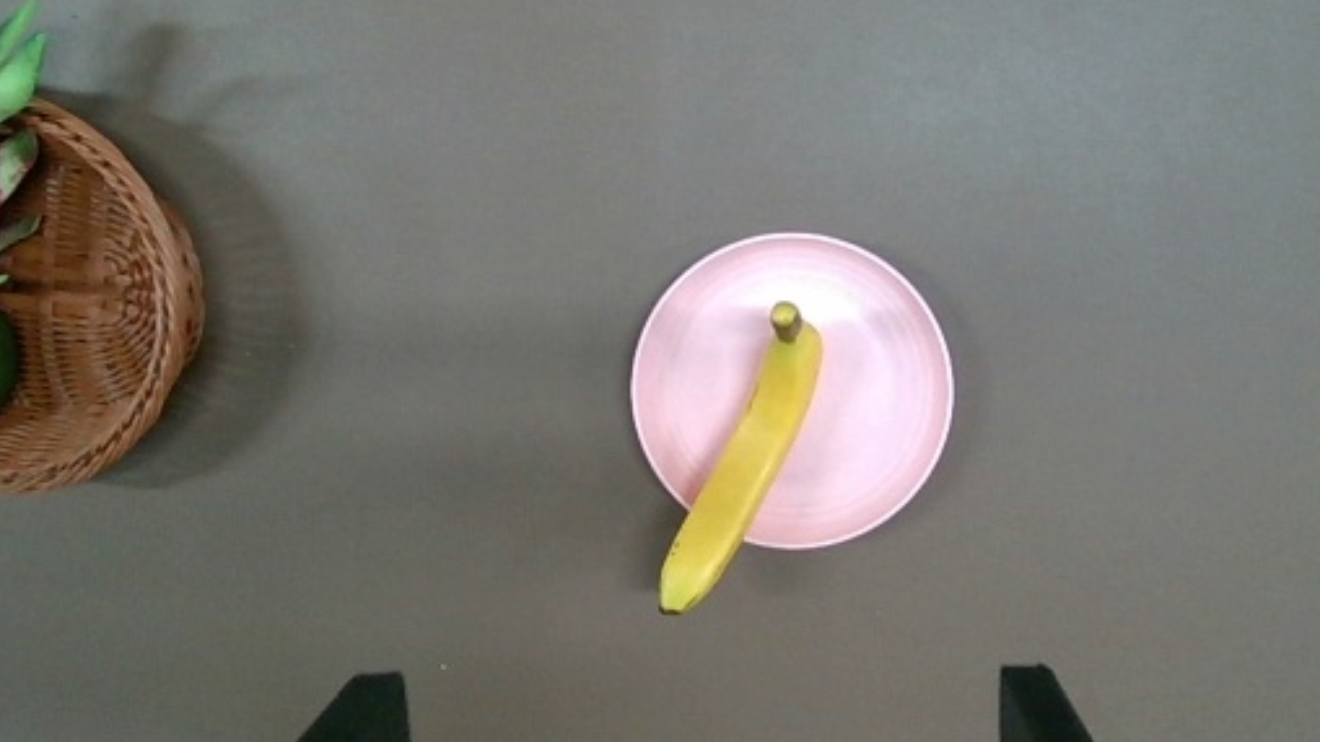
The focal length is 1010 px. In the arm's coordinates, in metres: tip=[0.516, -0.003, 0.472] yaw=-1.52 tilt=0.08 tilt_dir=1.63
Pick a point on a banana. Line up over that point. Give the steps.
Banana: pixel (750, 460)
Spot straight below the gripper: (805, 334)
Gap right in the picture ≈ -0.032 m
Gap up in the picture ≈ -0.073 m
Picture right, in the arm's axes = (cos(yaw), sin(yaw)) = (cos(-1.52), sin(-1.52)) = (0.051, -0.999)
Picture up, in the arm's axes = (-sin(yaw), cos(yaw)) = (0.999, 0.051)
Move = gap right × picture right + gap up × picture up = -0.032 × (0.051, -0.999) + (-0.073) × (0.999, 0.051) = (-0.075, 0.028) m
New position = tip + move = (0.516, -0.003) + (-0.075, 0.028) = (0.441, 0.025) m
Distance to move = √((-0.075)² + 0.028²) = 0.080 m
Lined up before moving (within 0.02 m)? 0.080 ≥ 0.02, so no
